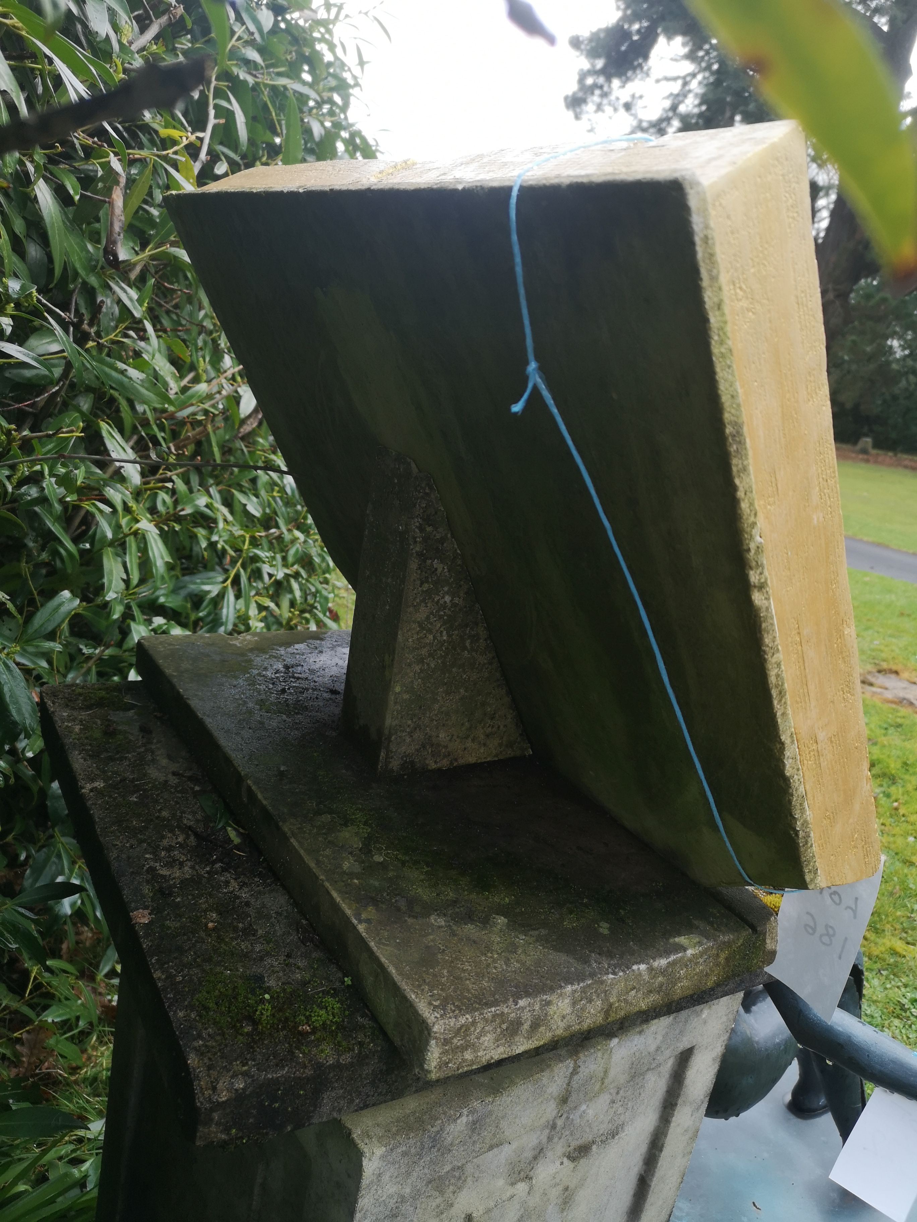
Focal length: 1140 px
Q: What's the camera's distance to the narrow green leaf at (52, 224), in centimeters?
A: approx. 100 centimeters
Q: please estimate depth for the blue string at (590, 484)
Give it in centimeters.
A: approx. 61 centimeters
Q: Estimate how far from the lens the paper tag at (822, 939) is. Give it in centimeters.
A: approx. 77 centimeters
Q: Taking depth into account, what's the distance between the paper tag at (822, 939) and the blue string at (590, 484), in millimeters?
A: approx. 371 millimeters
